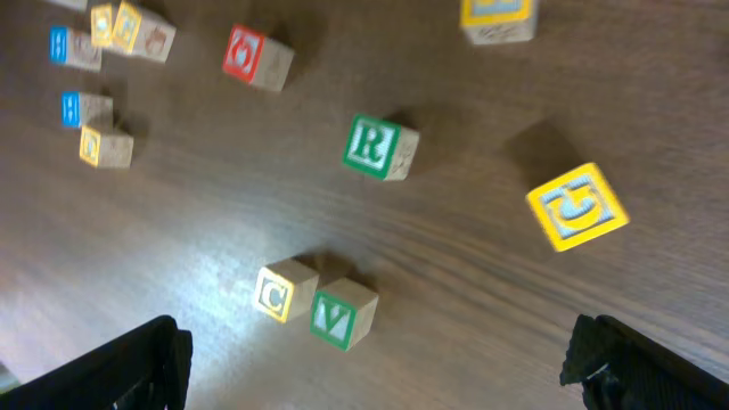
Let me know the depth of point (55, 34). approx. 0.344 m
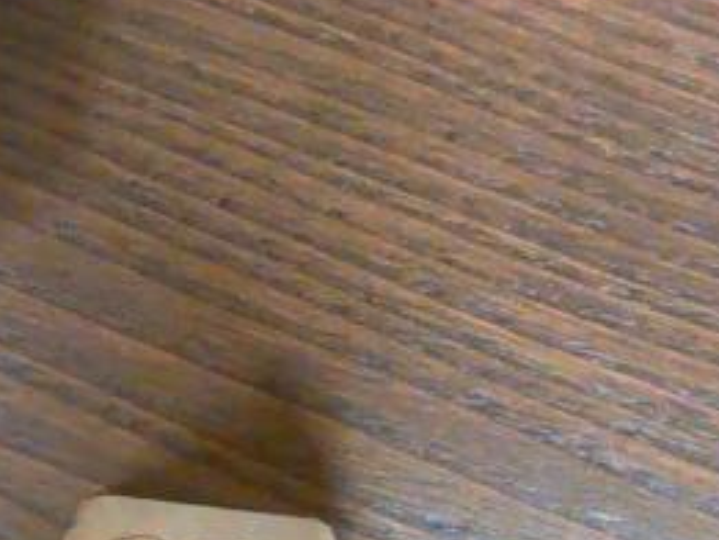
Let me know the depth of point (249, 219). approx. 0.105 m
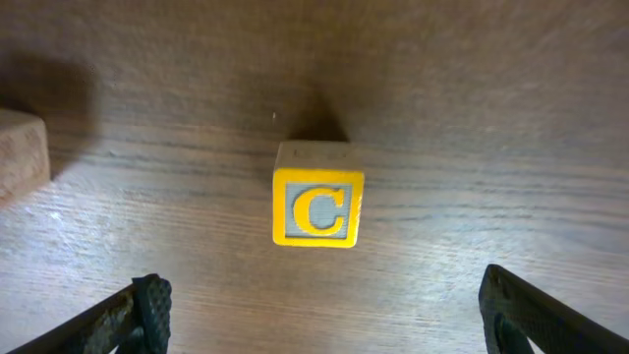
Let me know the depth of point (395, 190). approx. 0.139 m
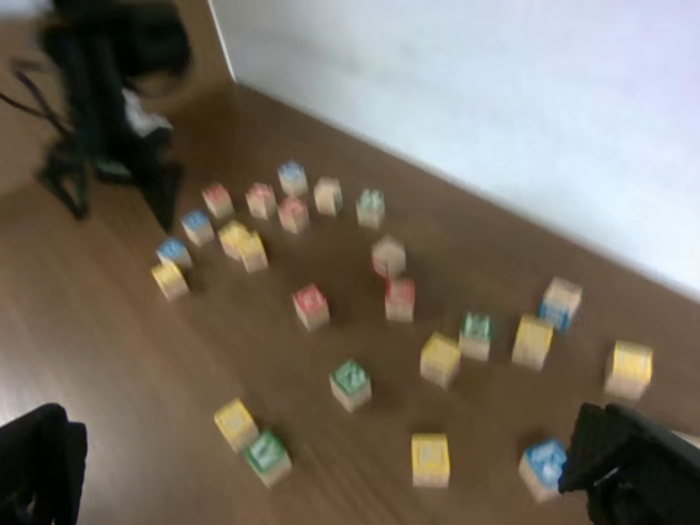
Let me know the depth of point (473, 417). approx. 0.467 m
